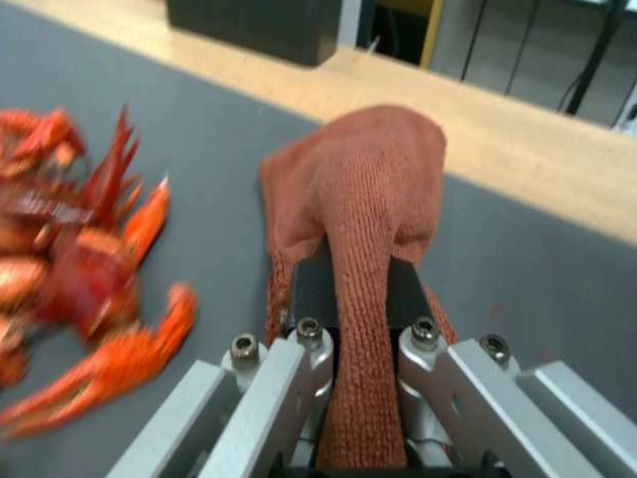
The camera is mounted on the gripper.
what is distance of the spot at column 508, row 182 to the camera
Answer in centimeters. 29.7
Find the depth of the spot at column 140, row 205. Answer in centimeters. 20.2
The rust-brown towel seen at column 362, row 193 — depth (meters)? 0.116
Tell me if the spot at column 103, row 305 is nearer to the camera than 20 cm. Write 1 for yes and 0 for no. 1
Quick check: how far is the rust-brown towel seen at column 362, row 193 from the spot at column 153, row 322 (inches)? 4.2
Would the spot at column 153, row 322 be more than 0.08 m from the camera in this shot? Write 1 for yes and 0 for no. 1
